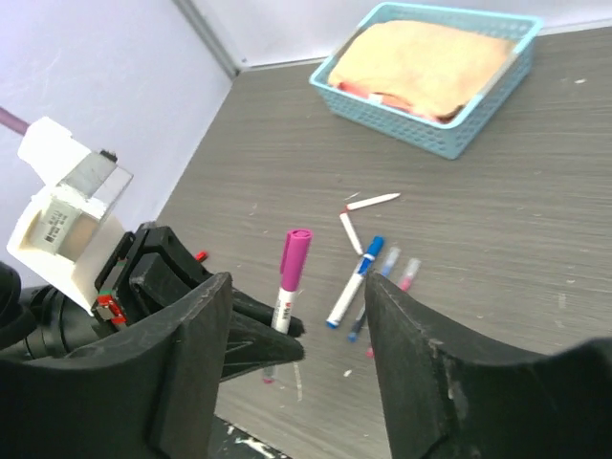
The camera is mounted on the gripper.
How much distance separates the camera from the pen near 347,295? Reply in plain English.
The pen near 347,295 appears at a camera distance of 51 cm.
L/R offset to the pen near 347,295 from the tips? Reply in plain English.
Measured left/right from the fingertips, the pen near 347,295 sits 7 cm to the right.
